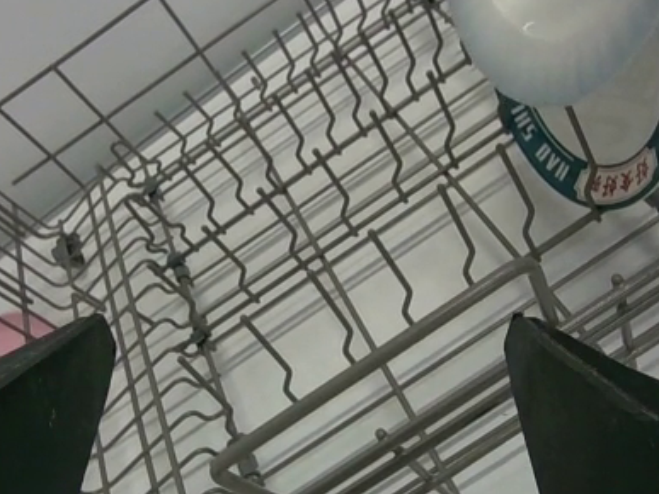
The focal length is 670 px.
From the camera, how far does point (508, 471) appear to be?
38.4 cm

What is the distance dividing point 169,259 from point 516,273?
400 mm

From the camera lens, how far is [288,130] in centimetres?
62.9

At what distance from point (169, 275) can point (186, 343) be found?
84 mm

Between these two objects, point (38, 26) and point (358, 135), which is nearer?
point (358, 135)

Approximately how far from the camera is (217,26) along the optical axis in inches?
29.93

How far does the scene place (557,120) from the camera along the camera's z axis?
1.421 feet

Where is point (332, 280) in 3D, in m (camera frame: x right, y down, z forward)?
(0.003, 0.025, 0.505)

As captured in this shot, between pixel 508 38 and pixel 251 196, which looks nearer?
pixel 508 38

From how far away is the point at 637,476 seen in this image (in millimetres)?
86

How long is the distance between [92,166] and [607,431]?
0.775 metres

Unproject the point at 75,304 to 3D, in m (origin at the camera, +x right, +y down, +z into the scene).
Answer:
(-0.233, 0.052, 0.614)

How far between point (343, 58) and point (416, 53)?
0.069m

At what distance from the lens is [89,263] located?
0.645m

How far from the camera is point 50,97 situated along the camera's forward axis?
732 millimetres

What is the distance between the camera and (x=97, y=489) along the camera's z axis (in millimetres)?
489

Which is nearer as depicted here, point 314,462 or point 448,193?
point 314,462

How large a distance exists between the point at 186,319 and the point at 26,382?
44.3cm

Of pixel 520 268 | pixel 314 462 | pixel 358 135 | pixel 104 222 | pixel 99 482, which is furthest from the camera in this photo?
pixel 104 222

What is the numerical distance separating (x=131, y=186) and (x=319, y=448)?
0.349m

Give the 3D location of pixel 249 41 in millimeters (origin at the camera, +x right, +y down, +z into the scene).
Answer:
(-93, -238, 774)

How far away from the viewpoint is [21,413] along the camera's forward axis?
10.7 centimetres

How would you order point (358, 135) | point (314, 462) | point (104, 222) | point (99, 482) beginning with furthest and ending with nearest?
1. point (104, 222)
2. point (358, 135)
3. point (99, 482)
4. point (314, 462)
